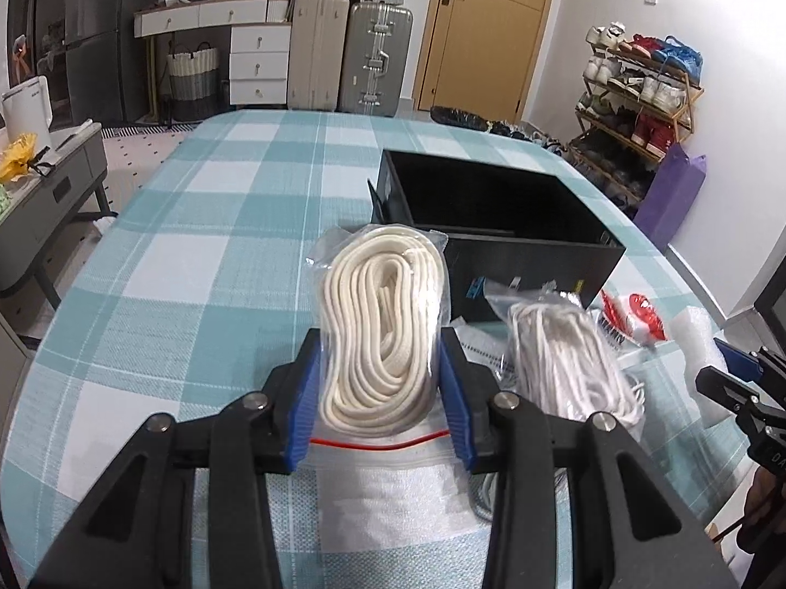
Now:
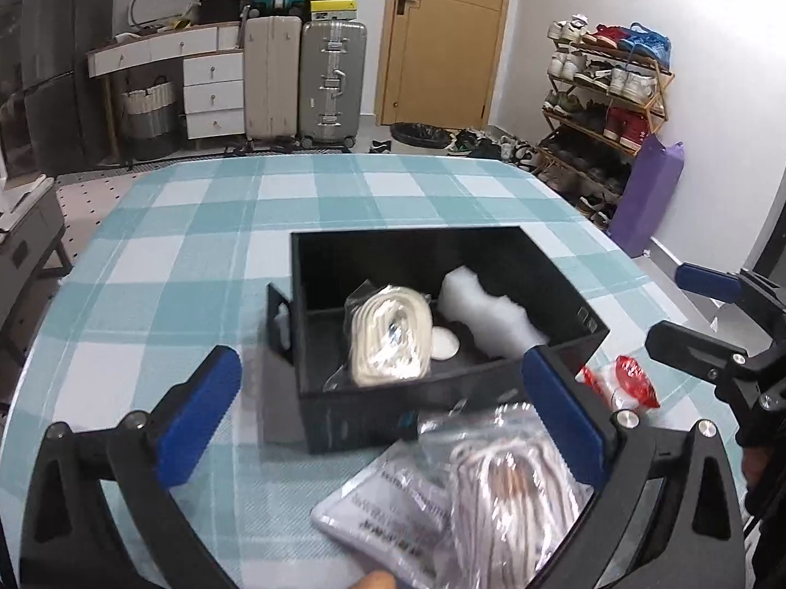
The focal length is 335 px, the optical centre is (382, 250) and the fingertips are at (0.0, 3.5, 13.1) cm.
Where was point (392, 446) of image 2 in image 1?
[456, 319]
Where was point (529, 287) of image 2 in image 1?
[560, 222]
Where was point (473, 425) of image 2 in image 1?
[525, 296]
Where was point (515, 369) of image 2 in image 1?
[555, 250]
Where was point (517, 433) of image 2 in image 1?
[558, 306]
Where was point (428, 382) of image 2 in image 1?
[499, 243]
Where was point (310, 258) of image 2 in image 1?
[401, 168]
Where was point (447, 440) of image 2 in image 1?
[507, 300]
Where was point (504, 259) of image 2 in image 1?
[541, 201]
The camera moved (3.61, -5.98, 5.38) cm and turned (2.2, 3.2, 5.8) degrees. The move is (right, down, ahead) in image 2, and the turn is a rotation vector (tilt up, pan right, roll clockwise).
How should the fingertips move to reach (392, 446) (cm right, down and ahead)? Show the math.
Match in image 1: (456, 319)
Lens distortion: too large to triangulate
Depth by eye ~ 16.7 cm
Right of the camera ~ 0.6 cm
Down from the camera ~ 11.1 cm
From the fingertips = (right, down, depth) - fingertips = (0.6, 11.1, 16.7) - (0.0, 3.5, 13.1) = (0.6, 7.6, 3.6) cm
Between the fingers? no
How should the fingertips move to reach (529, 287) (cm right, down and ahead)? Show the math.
Match in image 1: (560, 222)
Lens distortion: too large to triangulate
Depth by eye ~ 23.9 cm
Right of the camera ~ 11.3 cm
Down from the camera ~ 2.8 cm
From the fingertips = (right, down, depth) - fingertips = (11.3, 2.8, 23.9) - (0.0, 3.5, 13.1) = (11.3, -0.7, 10.8) cm
Between the fingers? no
